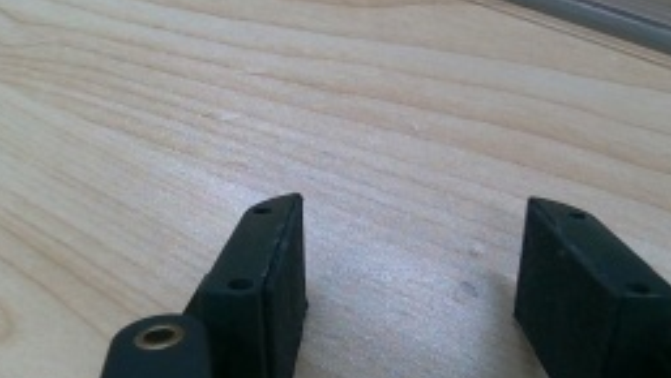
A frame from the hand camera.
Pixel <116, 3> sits 16.2 cm from the camera.
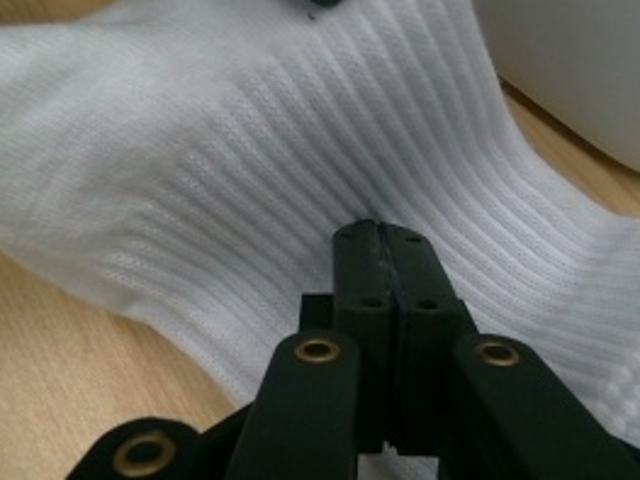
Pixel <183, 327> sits 9.9 cm from the camera.
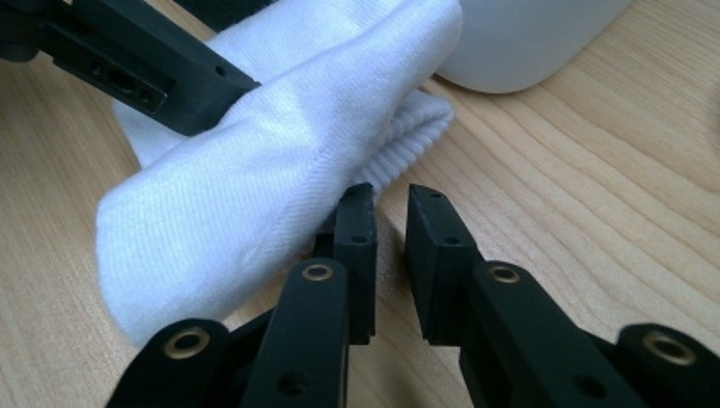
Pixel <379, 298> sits 10.6 cm from the camera.
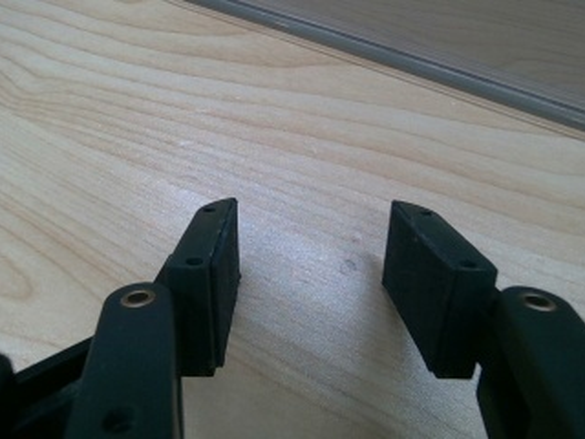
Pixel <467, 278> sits 6.8 cm from the camera.
